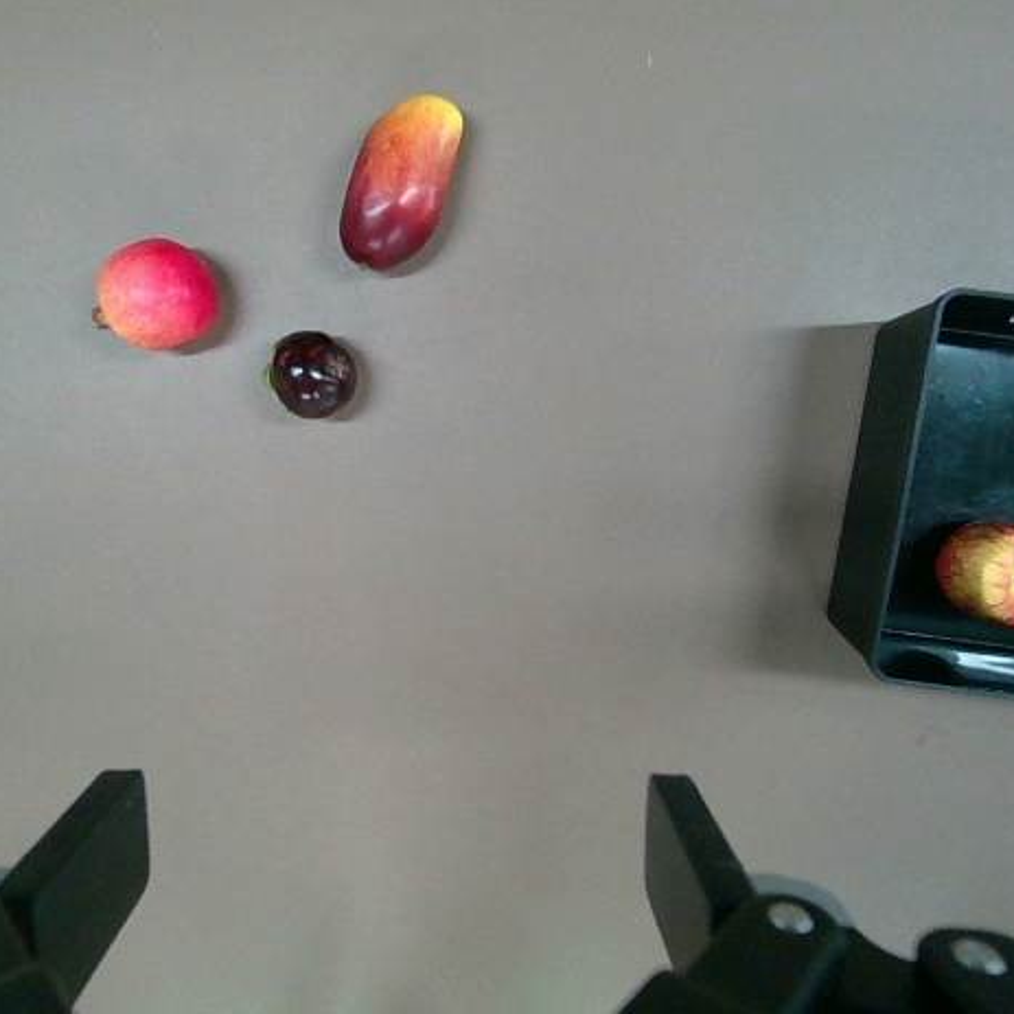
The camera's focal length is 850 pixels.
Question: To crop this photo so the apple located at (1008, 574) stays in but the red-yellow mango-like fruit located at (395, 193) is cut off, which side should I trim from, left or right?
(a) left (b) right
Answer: (a)

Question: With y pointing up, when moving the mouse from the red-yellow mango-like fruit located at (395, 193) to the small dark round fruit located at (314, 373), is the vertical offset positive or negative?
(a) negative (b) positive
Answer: (a)

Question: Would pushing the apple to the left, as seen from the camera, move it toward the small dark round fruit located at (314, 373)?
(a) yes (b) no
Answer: (a)

